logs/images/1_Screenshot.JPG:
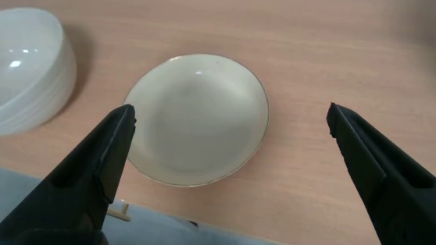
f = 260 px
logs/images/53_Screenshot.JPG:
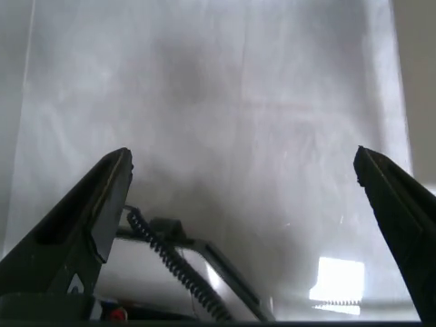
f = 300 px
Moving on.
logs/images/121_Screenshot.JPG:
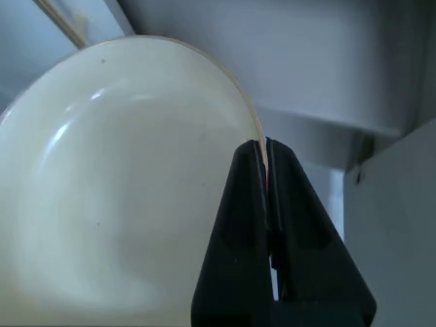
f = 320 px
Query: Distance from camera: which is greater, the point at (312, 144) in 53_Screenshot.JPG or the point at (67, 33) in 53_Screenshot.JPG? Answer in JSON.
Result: {"result": "point at (67, 33) in 53_Screenshot.JPG"}
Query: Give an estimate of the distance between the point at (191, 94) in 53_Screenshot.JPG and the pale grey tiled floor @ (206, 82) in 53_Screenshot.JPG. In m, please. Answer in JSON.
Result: {"result_m": 0.042}
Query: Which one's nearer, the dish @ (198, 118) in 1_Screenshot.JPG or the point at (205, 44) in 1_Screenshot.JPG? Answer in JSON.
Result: {"result": "dish @ (198, 118) in 1_Screenshot.JPG"}
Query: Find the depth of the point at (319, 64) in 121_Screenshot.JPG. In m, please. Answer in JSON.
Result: {"result_m": 0.513}
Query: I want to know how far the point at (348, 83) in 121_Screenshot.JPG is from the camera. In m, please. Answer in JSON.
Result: {"result_m": 0.500}
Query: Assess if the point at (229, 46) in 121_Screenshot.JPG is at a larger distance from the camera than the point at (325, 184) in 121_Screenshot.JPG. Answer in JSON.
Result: {"result": false}
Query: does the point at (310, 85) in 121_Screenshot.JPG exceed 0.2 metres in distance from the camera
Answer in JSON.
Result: {"result": true}
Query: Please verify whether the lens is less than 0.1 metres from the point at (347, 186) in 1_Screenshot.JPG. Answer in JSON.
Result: {"result": false}
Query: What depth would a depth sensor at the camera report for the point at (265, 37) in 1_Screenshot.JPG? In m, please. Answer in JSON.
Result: {"result_m": 0.348}
